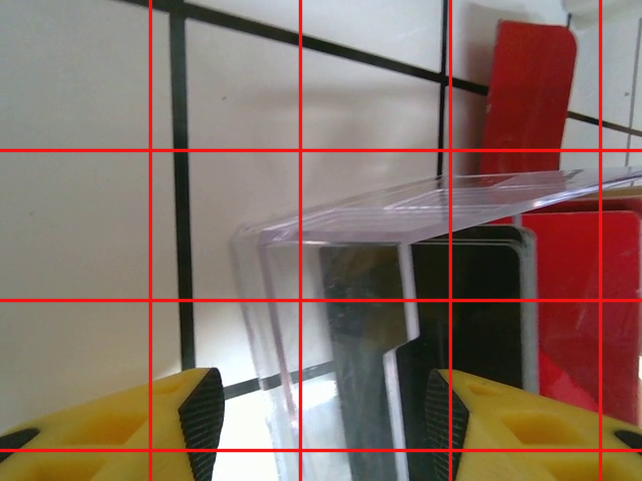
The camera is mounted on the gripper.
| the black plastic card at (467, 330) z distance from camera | 9.6 centimetres. |
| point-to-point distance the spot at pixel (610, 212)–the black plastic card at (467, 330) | 4.9 centimetres. |
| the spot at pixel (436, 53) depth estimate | 14.7 centimetres. |
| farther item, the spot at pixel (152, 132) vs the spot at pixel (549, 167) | The spot at pixel (549, 167). |
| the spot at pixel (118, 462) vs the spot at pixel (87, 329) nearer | The spot at pixel (118, 462). |
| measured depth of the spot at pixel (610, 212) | 10.1 centimetres. |
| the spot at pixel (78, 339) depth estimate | 8.9 centimetres. |
